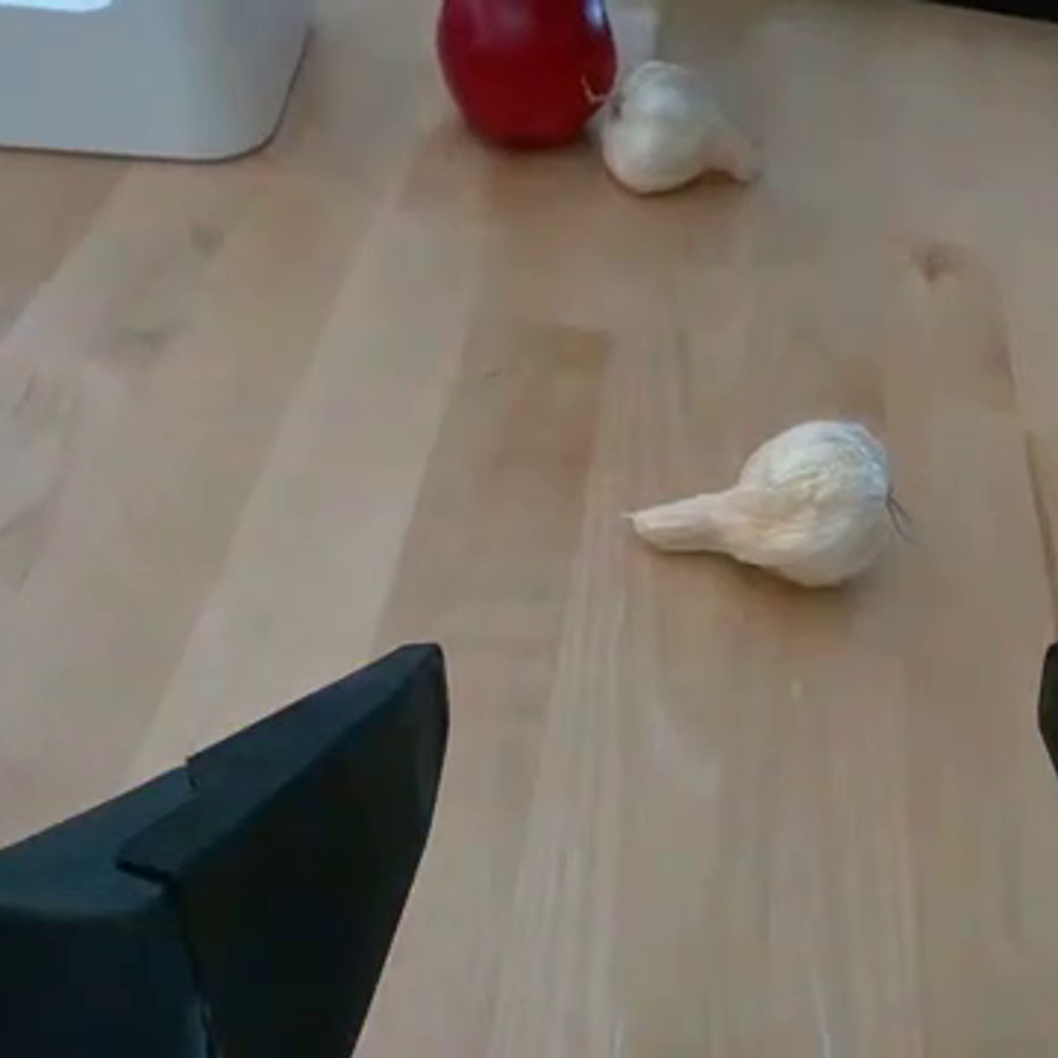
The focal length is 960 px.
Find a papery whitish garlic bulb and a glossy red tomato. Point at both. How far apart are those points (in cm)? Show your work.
Papery whitish garlic bulb: pixel (671, 142), depth: about 35.2 cm
Glossy red tomato: pixel (527, 48), depth: about 34.8 cm
Difference in the image plane: about 6.3 cm
Depth difference = 35.2 - 34.8 = 0.4 cm
Distance = sqrt(difference in the image plane^2 + depth difference^2) = sqrt(6.3^2 + 0.4^2) = 6.3 cm
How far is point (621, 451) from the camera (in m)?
0.30
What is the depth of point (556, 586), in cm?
26.5
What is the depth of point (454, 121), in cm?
39.0
